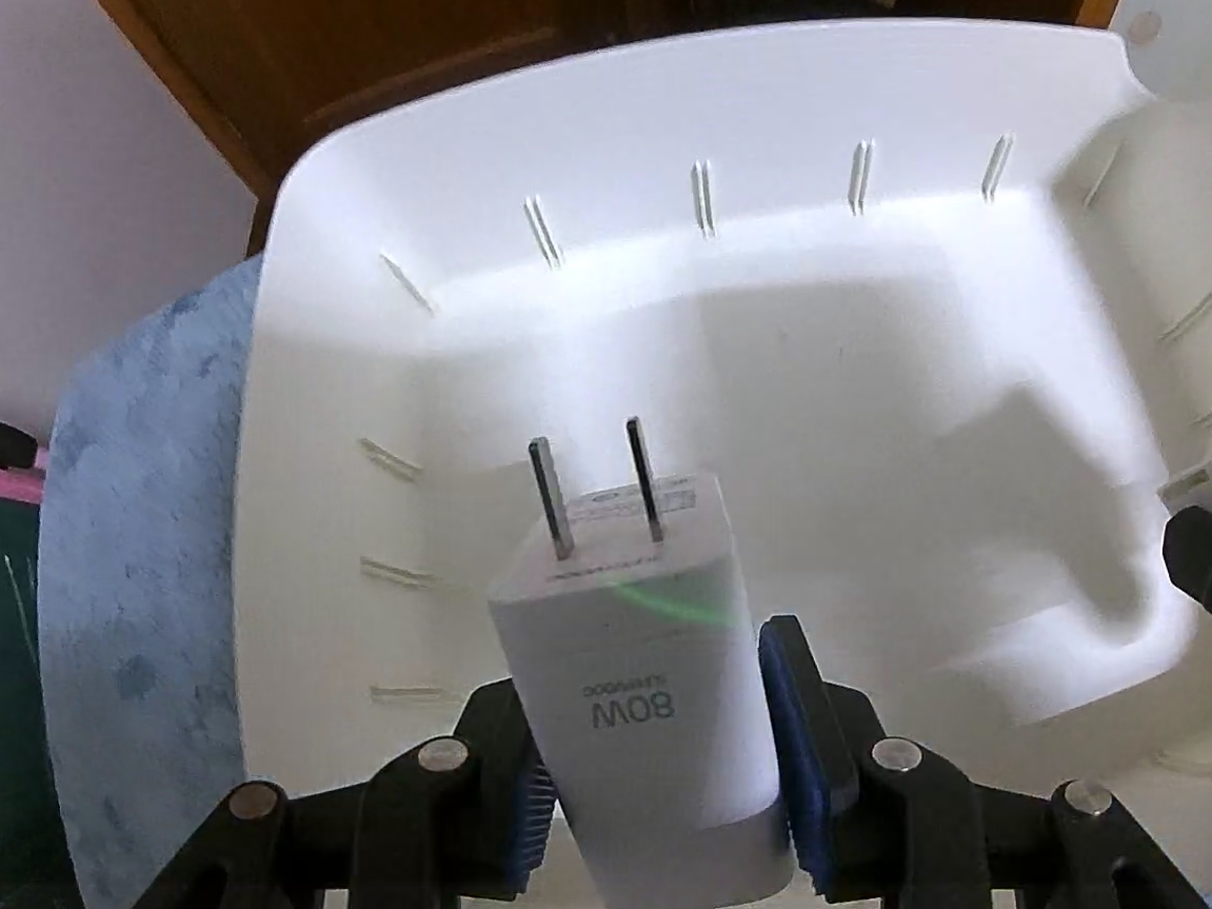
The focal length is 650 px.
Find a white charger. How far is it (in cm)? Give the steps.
Location: (637, 691)
Edge pixels: (524, 707), (756, 647)
Apparent size = sqrt((756 - 524)^2 + (707 - 647)^2) = 240 px
Real size ≈ 2.8 cm
Depth = focal length * real size / apparent size = 650 * 2.8 / 240 = 7.6 cm
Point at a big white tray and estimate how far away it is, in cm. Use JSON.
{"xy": [874, 112], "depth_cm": 18.2}
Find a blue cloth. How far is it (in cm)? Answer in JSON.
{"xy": [136, 500], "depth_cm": 22.6}
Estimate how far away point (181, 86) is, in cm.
76.7
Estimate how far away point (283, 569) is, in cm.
13.2
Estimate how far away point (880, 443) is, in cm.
20.0
